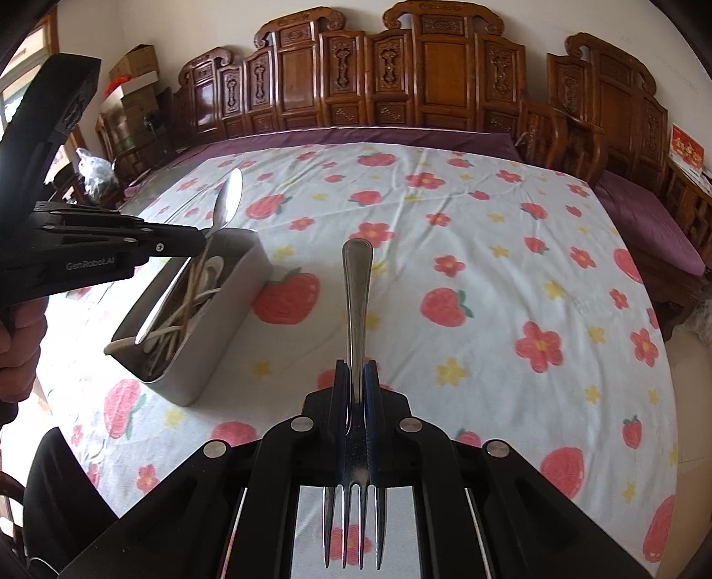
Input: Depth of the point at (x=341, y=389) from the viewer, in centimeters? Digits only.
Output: 9.8
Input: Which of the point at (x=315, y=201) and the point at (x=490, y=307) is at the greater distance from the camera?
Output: point at (x=315, y=201)
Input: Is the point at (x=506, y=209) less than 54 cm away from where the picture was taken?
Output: yes
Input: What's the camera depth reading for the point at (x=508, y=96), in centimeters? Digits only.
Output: 82.7
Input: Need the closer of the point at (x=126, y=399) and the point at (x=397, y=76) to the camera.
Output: point at (x=126, y=399)
